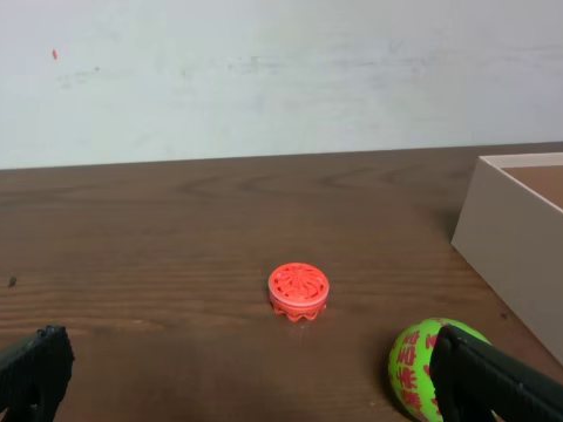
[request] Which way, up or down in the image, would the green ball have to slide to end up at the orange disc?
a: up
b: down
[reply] a
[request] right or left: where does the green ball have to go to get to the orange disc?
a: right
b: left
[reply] b
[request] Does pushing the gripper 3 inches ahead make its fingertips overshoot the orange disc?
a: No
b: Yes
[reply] a
